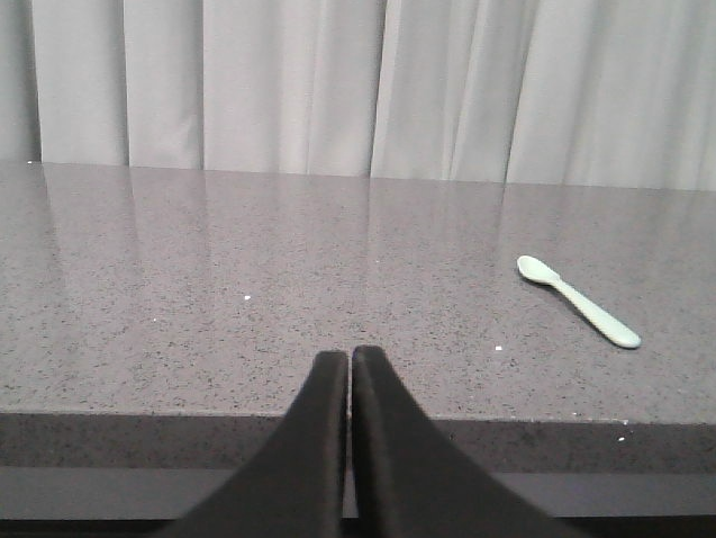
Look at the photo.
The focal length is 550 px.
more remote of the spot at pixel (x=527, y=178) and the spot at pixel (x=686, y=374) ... spot at pixel (x=527, y=178)
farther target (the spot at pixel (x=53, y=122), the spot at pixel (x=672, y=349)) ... spot at pixel (x=53, y=122)
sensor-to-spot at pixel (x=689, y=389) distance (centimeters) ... 37.4
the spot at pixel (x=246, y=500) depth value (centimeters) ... 6.7
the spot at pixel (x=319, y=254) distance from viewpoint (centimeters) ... 56.7
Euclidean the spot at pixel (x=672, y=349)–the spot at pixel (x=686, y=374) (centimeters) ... 3.5
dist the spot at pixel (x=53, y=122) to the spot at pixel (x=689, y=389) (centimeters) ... 90.0
